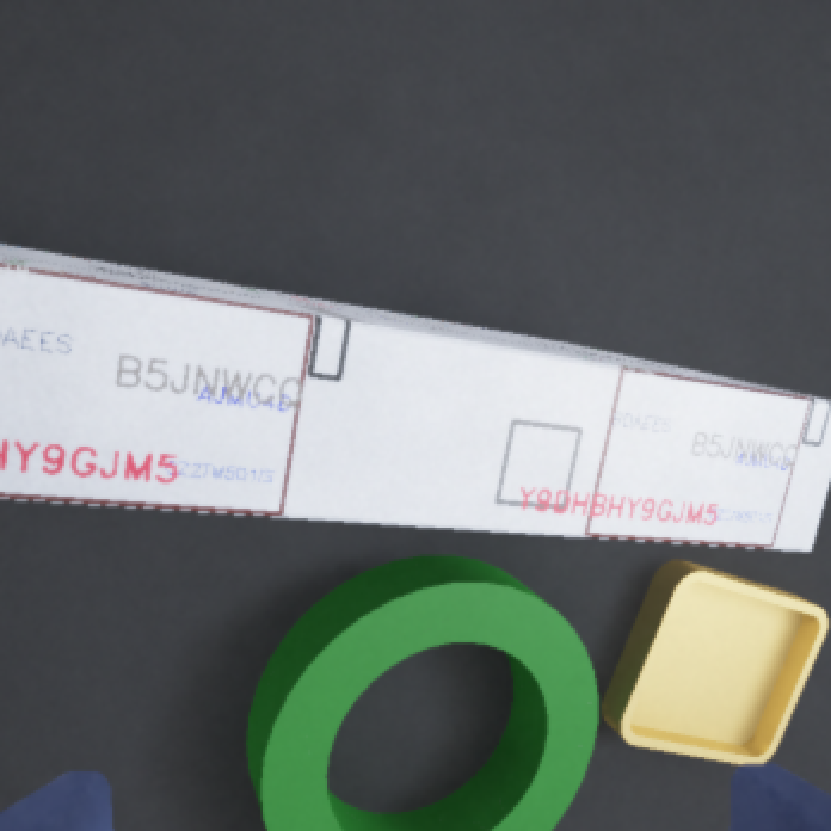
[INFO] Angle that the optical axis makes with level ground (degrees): 66
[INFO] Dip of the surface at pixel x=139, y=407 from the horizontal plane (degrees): 0
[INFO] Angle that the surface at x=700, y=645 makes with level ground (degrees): 0
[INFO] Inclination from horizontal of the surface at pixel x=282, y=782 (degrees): 0
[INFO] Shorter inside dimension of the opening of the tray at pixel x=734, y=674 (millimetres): 62
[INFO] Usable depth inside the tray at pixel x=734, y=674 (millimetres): 9
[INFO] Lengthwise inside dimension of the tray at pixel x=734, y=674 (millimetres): 75
